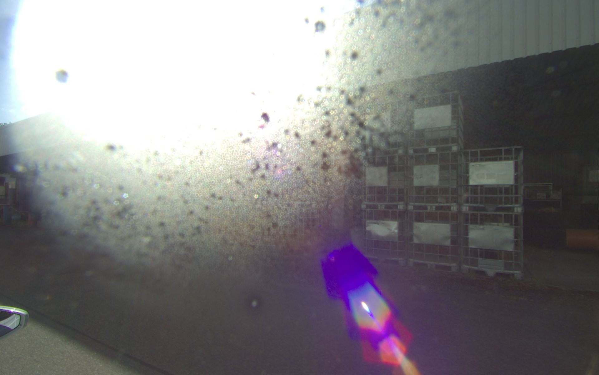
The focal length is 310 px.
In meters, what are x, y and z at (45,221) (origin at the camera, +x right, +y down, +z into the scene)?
(-14.43, 1.56, 17.37)

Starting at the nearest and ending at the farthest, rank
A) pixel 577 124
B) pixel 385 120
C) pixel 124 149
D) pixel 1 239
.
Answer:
1. pixel 385 120
2. pixel 1 239
3. pixel 577 124
4. pixel 124 149

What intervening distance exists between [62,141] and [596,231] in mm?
21062

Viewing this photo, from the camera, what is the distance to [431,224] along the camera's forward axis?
288 inches

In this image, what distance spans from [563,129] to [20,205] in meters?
30.2

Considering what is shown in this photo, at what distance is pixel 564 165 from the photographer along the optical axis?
1617 cm

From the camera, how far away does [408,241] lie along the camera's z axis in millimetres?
7949

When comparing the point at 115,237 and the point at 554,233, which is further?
the point at 115,237

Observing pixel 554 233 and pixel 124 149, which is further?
pixel 124 149

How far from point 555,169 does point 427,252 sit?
14002mm

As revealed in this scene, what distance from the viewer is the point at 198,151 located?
32.4 ft

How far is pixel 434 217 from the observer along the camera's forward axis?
24.7 feet

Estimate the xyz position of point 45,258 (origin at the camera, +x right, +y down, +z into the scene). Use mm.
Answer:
(-6176, 1527, 7432)

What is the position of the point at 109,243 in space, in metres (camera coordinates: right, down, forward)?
(-6.10, 1.56, 9.83)

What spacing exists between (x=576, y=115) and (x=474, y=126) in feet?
11.3

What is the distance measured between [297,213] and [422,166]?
3.90 meters

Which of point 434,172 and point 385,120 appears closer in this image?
point 434,172

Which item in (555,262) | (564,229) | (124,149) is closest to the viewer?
(555,262)

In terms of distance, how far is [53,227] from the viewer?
14.3 m

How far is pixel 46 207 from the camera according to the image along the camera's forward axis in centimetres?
1992

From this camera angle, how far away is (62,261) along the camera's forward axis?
22.9 ft

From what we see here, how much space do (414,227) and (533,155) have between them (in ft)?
48.8

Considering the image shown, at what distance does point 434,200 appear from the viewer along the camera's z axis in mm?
7638
